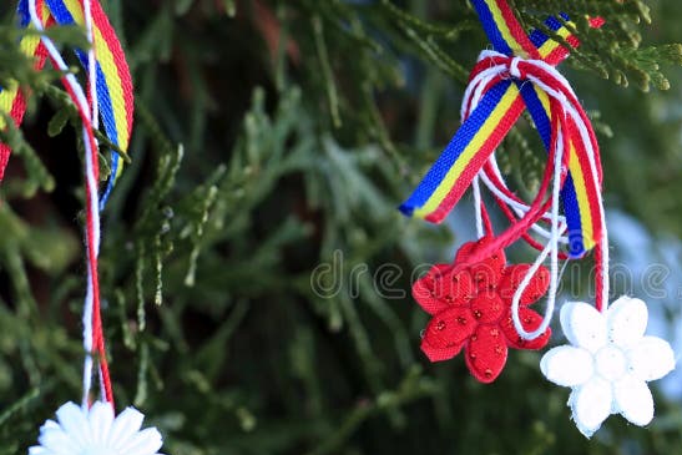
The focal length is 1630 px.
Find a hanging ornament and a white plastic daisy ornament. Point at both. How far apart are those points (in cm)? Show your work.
Hanging ornament: pixel (479, 311), depth ~ 32.0 cm
White plastic daisy ornament: pixel (607, 363), depth ~ 30.9 cm
Offset across the image ~ 2.6 cm
Depth offset = 32.0 - 30.9 = 1.1 cm
Total distance = sqrt(offset across the image**2 + depth offset**2) = sqrt(2.6**2 + 1.1**2) = 2.8 cm
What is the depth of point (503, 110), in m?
0.32
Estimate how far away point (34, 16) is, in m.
0.31
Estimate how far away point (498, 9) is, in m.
0.32
